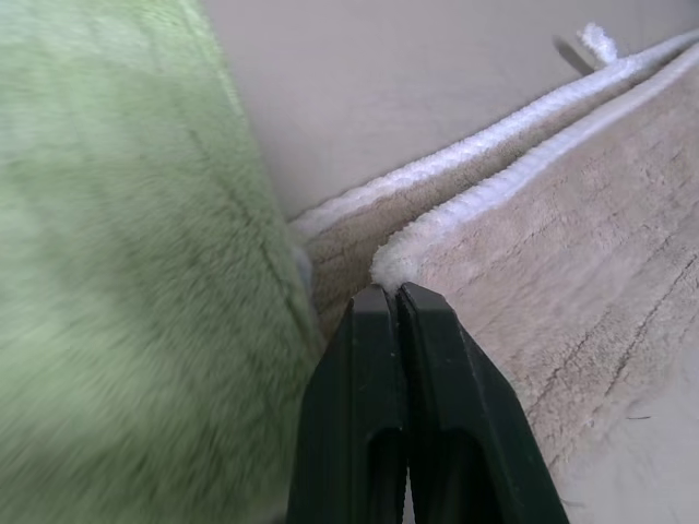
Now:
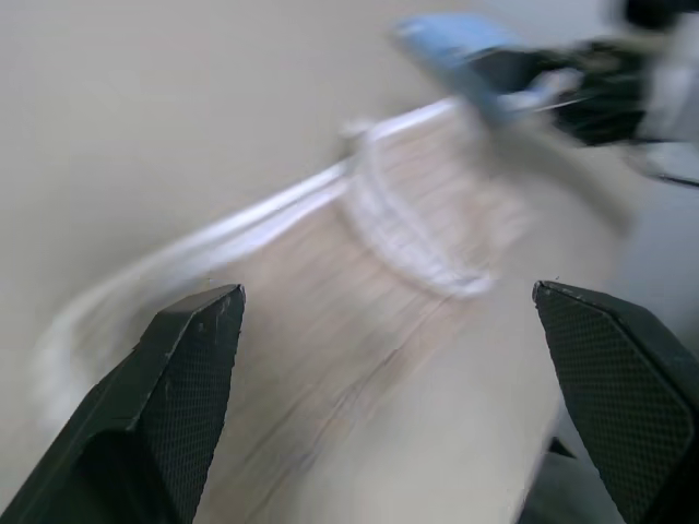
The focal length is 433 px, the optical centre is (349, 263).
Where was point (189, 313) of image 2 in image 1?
on the gripper
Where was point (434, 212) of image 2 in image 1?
out of view
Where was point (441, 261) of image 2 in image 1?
out of view
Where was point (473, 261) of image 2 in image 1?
out of view
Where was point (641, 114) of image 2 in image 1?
out of view
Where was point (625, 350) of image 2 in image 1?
on the gripper
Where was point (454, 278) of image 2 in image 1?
out of view
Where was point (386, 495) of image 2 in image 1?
out of view
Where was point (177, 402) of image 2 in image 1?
on the gripper
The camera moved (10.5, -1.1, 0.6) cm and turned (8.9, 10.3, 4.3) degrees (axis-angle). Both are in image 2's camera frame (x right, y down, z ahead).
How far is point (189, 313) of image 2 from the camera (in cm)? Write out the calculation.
Same point in image 1: it moves with the camera, so can't triangulate
Depth by eye ≈ 7.4 cm
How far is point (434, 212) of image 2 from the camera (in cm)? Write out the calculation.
Same point in image 1: out of view, so can't triangulate
Depth by eye ≈ 28.0 cm
